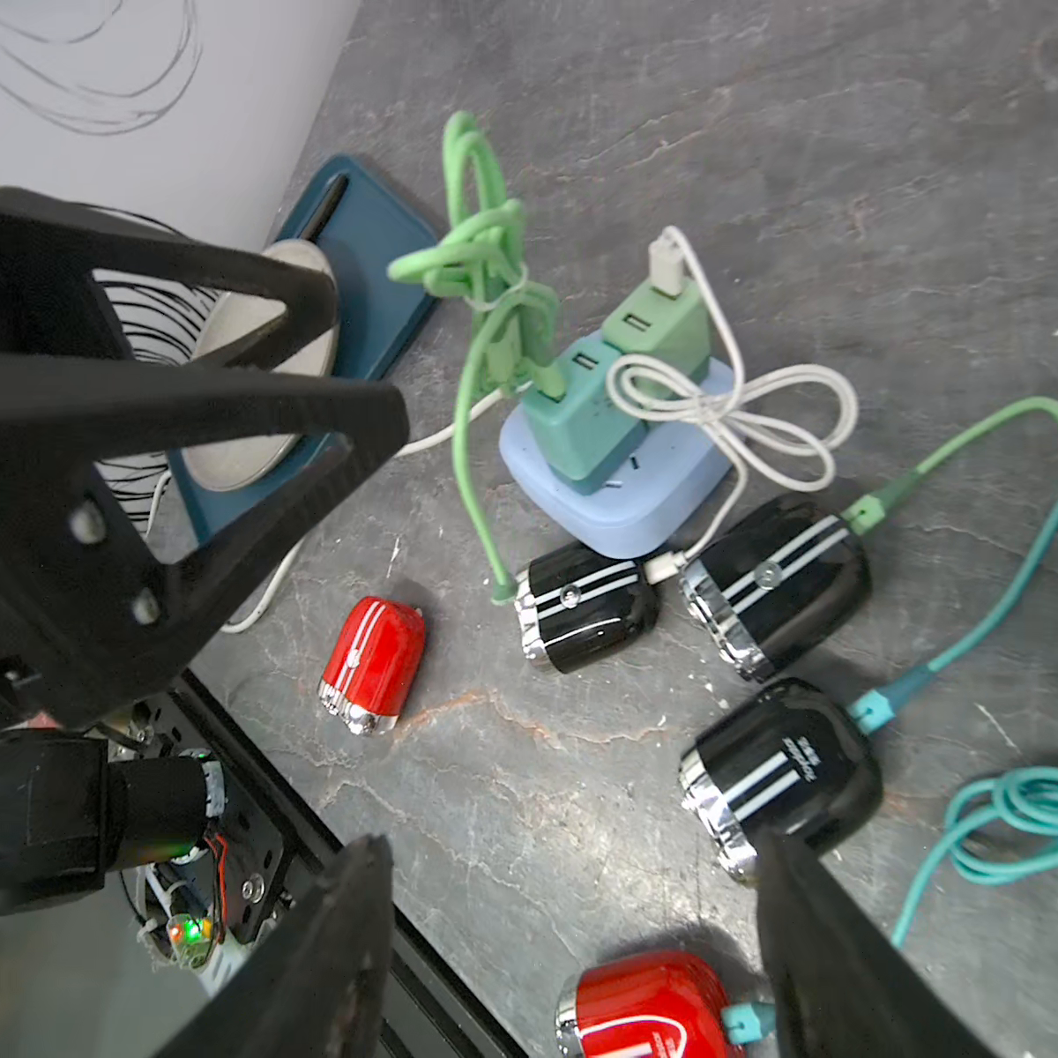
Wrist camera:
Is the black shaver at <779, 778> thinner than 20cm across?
Yes.
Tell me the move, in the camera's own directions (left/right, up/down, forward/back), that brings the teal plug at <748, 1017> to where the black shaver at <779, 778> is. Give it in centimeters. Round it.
right by 1, up by 8 and back by 0
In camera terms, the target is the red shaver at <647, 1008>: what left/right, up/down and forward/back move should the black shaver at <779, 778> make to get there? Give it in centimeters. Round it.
left by 5, down by 8 and forward by 1
